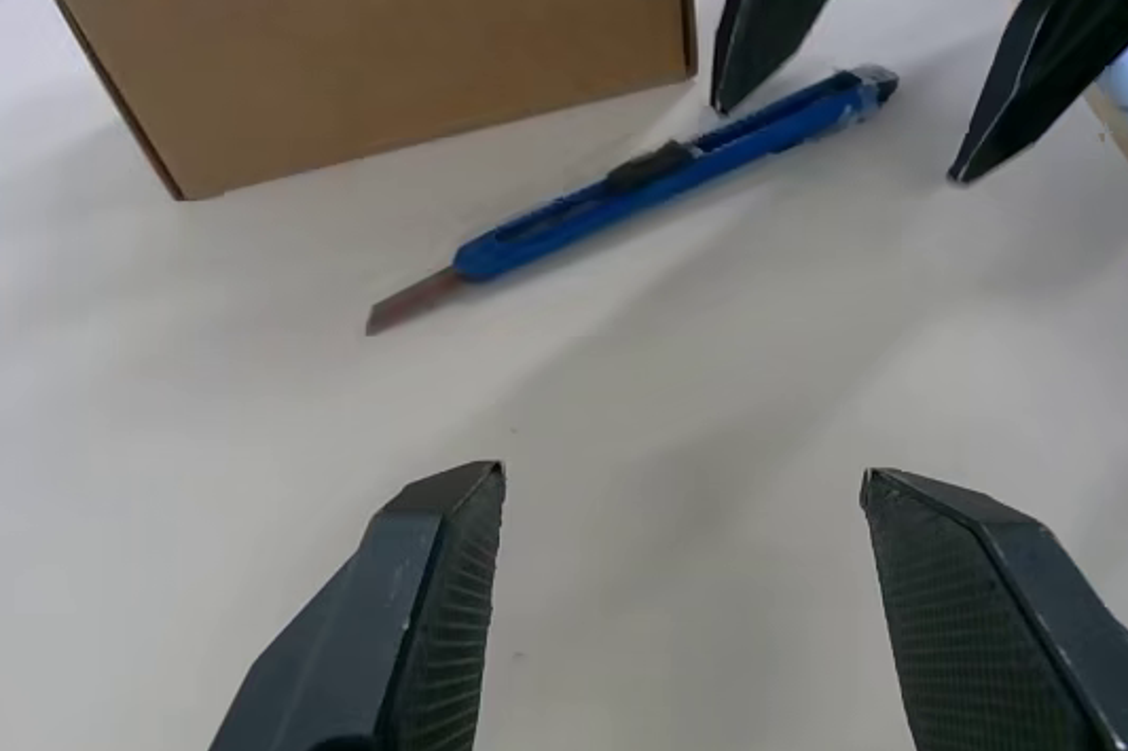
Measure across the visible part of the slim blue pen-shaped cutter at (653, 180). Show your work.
Actual size ≈ 14.3 cm
Edges: (396, 294), (894, 75)
Size in the image = √((894 - 396)² + (294 - 75)²) = 544 px
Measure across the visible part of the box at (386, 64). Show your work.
Actual size ≈ 15.9 cm
Edges: (94, 64), (695, 64)
Size in the image = 695 - 94 = 601 px
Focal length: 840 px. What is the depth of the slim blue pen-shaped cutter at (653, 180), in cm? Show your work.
Distance = focal length · actual size / size in the image = 840 · 14.3 / 544 = 22.1 cm
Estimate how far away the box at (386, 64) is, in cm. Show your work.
Distance = focal length · actual size / size in the image = 840 · 15.9 / 601 = 22.2 cm
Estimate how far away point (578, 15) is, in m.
0.224
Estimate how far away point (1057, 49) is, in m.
0.164
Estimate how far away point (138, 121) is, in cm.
22.5
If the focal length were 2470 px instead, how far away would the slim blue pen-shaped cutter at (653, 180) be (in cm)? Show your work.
Distance = focal length · actual size / size in the image = 2470 · 14.3 / 544 = 64.9 cm
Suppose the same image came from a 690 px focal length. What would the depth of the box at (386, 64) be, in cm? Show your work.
Distance = focal length · actual size / size in the image = 690 · 15.9 / 601 = 18.3 cm
